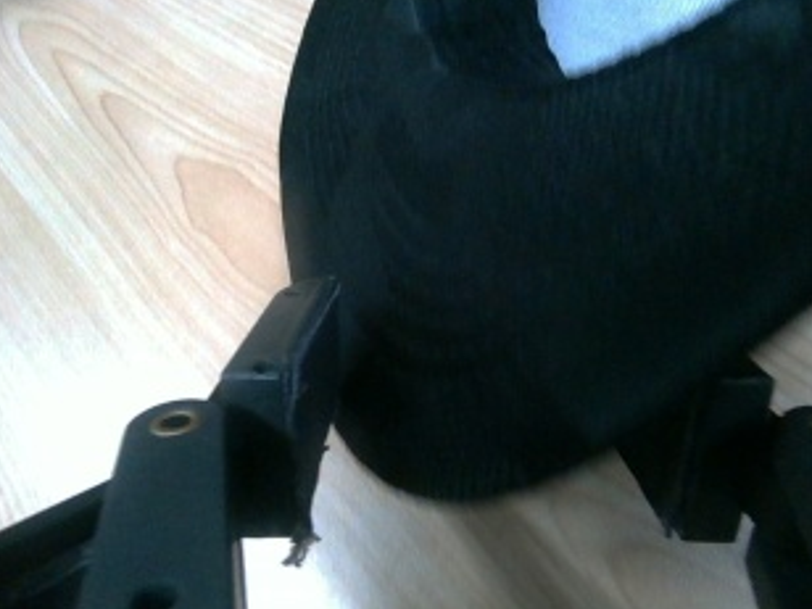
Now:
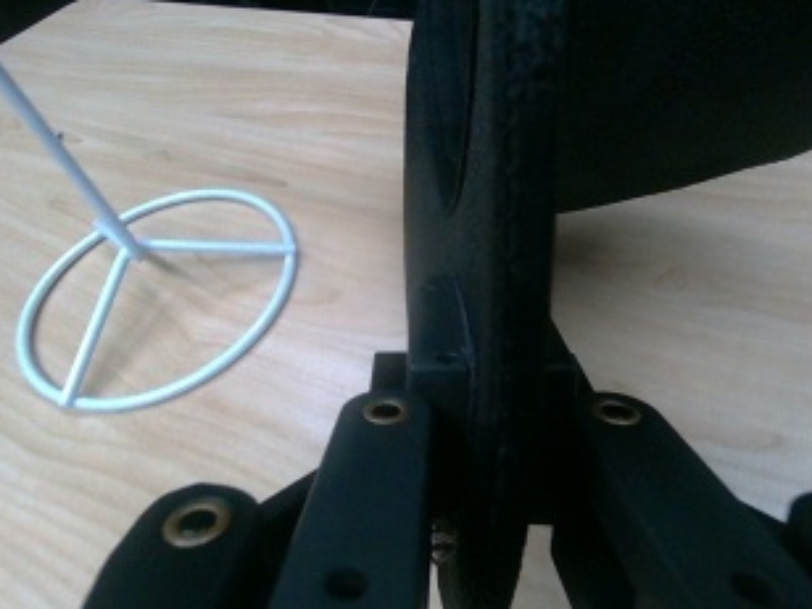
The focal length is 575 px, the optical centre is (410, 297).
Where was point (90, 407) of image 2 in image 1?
out of view
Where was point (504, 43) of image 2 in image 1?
on the gripper
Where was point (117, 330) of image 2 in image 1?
out of view
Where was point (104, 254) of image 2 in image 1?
out of view
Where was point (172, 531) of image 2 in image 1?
on the gripper
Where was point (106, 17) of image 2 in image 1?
out of view
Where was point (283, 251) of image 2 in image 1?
out of view
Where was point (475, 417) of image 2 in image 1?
on the gripper
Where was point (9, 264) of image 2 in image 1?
out of view
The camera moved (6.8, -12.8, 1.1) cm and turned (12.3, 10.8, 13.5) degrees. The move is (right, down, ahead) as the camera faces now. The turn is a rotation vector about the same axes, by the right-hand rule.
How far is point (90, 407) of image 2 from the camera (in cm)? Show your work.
Same point in image 1: out of view, so can't triangulate
Depth: about 23.5 cm
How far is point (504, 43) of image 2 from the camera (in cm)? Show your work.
Same point in image 1: it moves with the camera, so can't triangulate
Depth: about 5.1 cm
